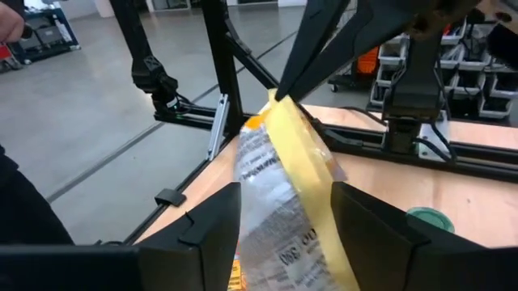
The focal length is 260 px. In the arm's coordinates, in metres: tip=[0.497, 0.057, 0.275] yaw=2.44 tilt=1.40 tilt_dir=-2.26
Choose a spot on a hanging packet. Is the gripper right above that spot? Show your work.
Hanging packet: at (283, 186)
Where the gripper would land: (285, 197)
Error right in the image ≈ 0.000 m
Error up in the image ≈ 0.004 m
Image right, in the arm's axes = (cos(yaw), sin(yaw)) = (cos(2.44), sin(2.44)) = (-0.764, 0.645)
Image up, in the arm's axes = (-sin(yaw), cos(yaw)) = (-0.645, -0.764)
Move = error right × image right + error up × image up = 0.000 × (-0.764, 0.645) + 0.004 × (-0.645, -0.764) = (-0.003, -0.003) m
New position = tip + move = (0.497, 0.057) + (-0.003, -0.003) = (0.494, 0.054) m
Distance to move = √((-0.003)² + (-0.003)²) = 0.004 m
Lined up (within 0.02 m)? 0.004 < 0.02, so yes
